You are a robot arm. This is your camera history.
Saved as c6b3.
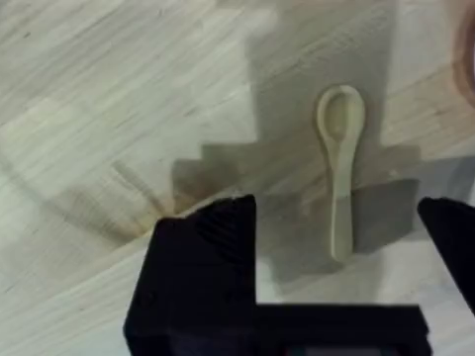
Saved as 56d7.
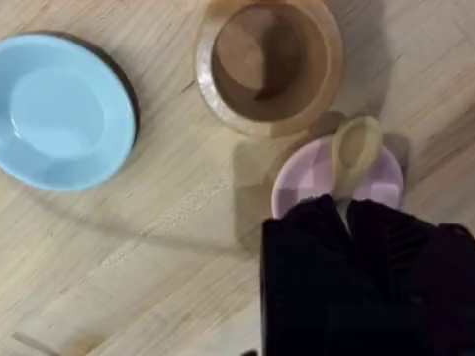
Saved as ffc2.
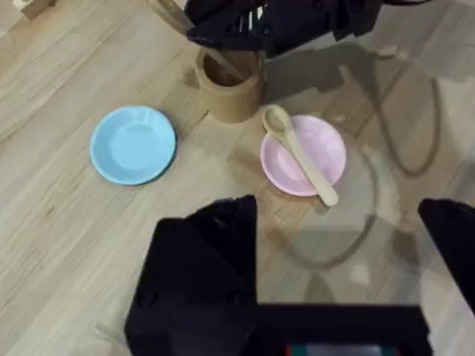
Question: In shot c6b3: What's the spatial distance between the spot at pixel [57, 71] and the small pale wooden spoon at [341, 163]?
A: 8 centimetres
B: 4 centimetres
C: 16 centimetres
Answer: C

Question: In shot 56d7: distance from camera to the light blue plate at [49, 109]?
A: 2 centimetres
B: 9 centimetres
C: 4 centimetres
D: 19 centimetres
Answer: D

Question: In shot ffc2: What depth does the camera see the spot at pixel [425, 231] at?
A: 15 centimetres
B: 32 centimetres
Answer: B

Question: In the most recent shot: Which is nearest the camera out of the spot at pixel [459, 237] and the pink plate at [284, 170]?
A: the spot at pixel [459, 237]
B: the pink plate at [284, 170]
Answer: A

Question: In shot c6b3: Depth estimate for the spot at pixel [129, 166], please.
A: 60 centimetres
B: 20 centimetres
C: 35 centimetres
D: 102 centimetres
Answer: B

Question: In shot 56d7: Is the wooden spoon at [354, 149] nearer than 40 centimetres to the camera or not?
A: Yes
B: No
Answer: A

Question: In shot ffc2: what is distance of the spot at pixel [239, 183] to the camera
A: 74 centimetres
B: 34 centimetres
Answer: B

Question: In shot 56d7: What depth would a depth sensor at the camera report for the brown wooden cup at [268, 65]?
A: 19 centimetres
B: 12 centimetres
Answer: A

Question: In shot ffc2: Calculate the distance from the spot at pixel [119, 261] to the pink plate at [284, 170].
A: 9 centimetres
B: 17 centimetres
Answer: B

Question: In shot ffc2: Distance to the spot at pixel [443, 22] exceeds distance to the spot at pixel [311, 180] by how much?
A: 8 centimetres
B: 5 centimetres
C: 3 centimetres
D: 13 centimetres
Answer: B

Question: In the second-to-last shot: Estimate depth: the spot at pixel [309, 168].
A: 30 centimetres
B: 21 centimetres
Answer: B

